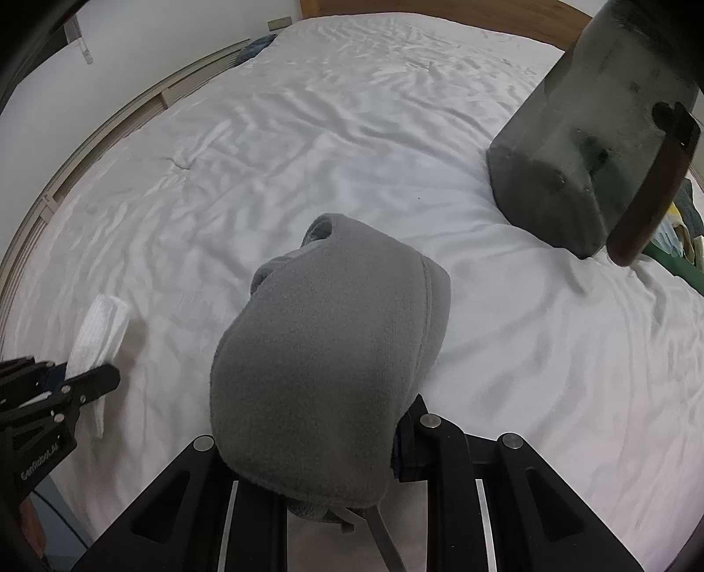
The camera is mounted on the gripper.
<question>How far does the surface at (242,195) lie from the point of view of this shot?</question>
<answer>9.7 in from the camera.</answer>
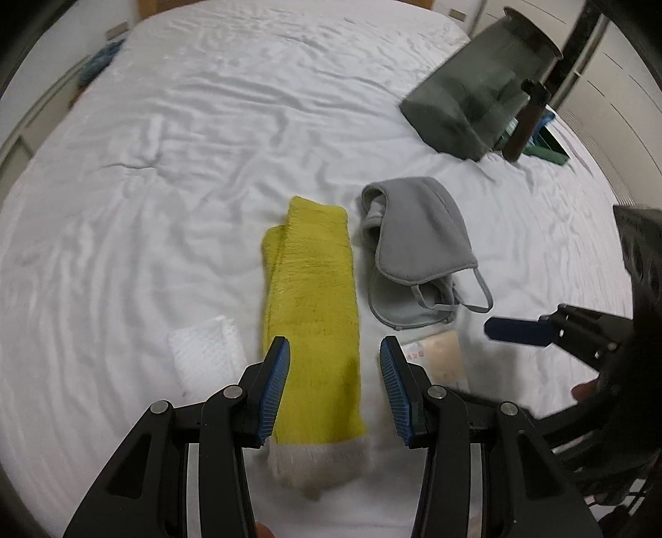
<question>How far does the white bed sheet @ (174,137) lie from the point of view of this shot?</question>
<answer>8.8 in from the camera.</answer>
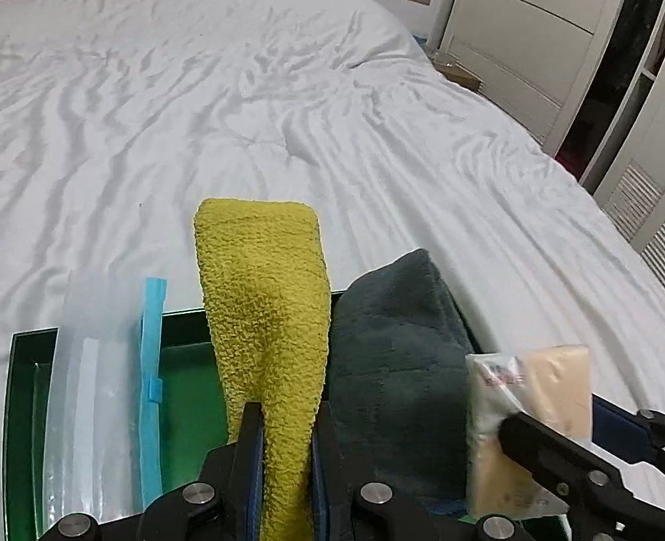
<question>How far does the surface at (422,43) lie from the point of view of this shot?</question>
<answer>65.0 in from the camera.</answer>
